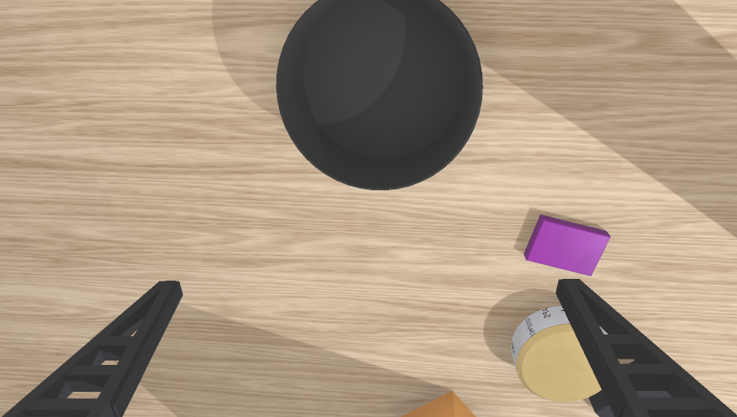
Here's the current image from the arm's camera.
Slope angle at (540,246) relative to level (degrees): 0°
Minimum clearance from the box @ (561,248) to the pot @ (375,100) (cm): 10.3 centimeters
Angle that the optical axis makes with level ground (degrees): 66°
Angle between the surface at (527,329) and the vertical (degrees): 0°
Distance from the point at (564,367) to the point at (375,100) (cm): 27.6 centimeters
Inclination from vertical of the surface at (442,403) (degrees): 0°
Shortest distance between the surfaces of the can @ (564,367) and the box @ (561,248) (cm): 3.6 centimeters
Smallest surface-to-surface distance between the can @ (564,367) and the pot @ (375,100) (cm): 17.5 centimeters
